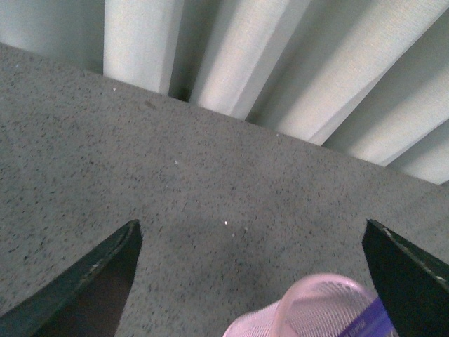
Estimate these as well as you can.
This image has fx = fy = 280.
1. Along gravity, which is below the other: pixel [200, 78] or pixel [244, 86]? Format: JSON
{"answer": "pixel [200, 78]"}
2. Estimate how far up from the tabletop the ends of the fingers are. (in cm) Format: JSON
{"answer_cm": 14.3}
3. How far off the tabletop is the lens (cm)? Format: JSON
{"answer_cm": 22.5}
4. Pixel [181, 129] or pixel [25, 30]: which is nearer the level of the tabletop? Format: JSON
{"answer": "pixel [181, 129]"}
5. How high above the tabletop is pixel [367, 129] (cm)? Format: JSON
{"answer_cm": 4.5}
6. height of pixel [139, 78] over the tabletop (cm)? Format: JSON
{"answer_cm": 1.6}
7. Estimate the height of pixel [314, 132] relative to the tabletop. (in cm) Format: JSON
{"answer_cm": 2.6}
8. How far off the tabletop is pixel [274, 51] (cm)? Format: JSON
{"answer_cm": 10.6}
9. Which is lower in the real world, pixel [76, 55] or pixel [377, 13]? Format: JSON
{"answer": "pixel [76, 55]"}
